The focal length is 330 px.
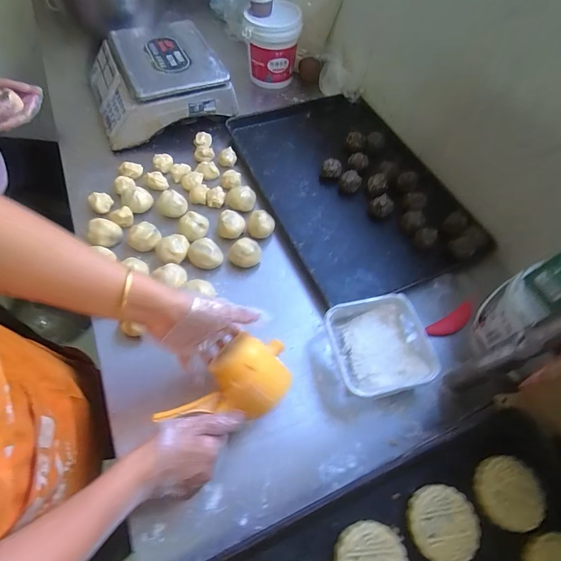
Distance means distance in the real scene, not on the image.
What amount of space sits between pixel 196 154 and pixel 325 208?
335mm

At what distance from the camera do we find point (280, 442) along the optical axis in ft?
1.662

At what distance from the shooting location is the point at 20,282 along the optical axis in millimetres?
335

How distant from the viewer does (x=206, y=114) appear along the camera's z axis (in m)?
0.832

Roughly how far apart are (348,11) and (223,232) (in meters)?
0.651

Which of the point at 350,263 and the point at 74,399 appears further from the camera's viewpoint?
the point at 350,263

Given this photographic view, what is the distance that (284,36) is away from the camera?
825 millimetres

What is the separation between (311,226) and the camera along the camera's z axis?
71.8cm

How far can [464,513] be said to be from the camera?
1.199 feet

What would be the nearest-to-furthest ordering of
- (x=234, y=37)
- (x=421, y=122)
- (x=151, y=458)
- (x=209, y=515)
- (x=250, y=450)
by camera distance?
(x=151, y=458)
(x=209, y=515)
(x=250, y=450)
(x=421, y=122)
(x=234, y=37)

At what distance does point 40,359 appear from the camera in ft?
1.599

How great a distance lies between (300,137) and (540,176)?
0.652 metres

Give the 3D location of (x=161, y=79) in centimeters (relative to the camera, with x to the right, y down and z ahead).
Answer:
(-28.2, -47.5, 77.8)

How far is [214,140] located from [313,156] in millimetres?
263

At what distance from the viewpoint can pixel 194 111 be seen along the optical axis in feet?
2.629

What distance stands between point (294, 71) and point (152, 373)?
36.83 inches

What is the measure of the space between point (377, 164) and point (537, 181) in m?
0.479

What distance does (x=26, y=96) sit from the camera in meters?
0.765

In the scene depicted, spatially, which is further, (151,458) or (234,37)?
(234,37)

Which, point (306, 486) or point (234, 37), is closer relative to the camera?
point (306, 486)

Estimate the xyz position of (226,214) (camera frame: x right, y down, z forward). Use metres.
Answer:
(-0.111, -0.136, 0.674)

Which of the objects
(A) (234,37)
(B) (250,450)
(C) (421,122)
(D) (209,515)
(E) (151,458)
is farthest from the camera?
(A) (234,37)

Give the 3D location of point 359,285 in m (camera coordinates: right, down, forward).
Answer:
(0.152, 0.009, 0.633)
